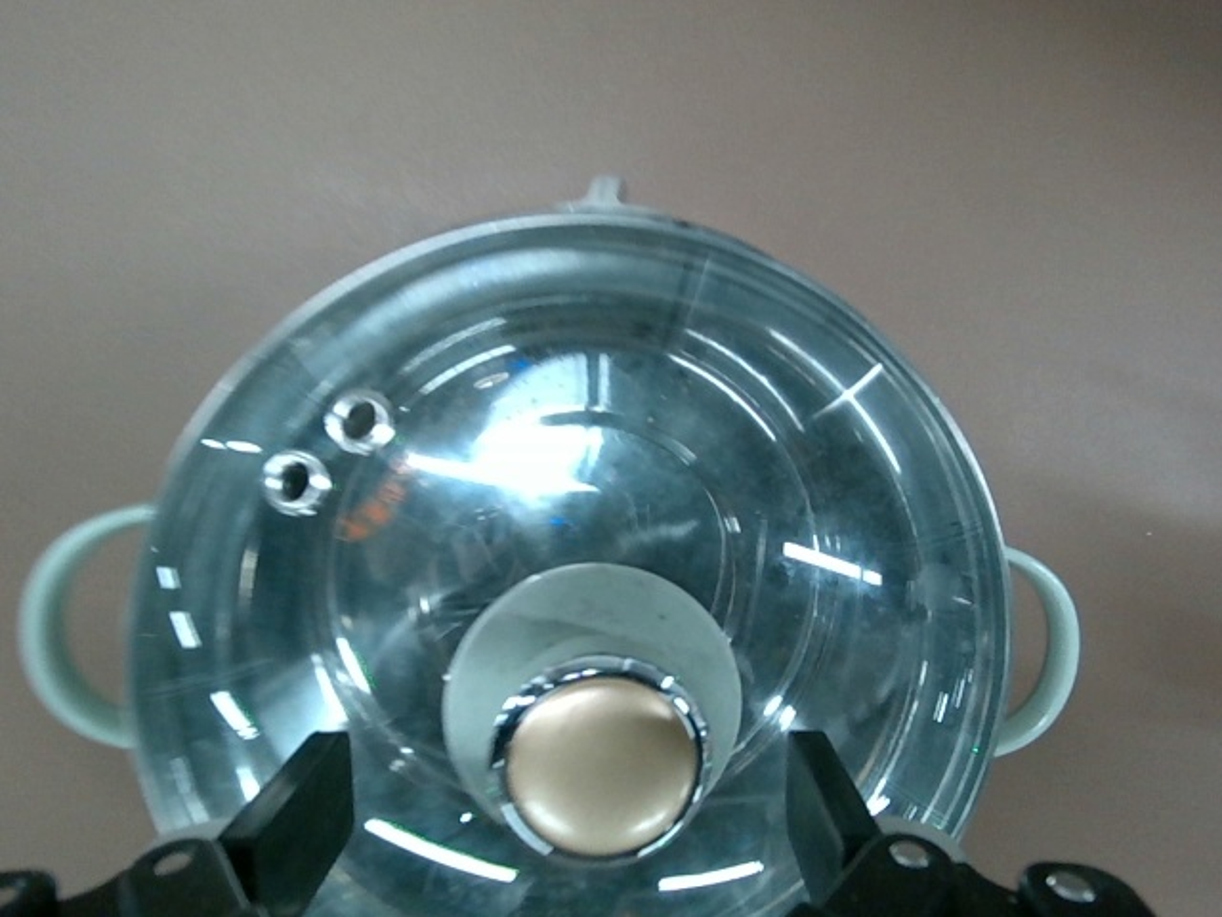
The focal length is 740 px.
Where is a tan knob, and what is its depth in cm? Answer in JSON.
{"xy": [596, 763], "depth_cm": 14.9}
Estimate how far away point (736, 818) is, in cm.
23.4
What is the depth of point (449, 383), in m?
0.212
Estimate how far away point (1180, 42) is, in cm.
34.1
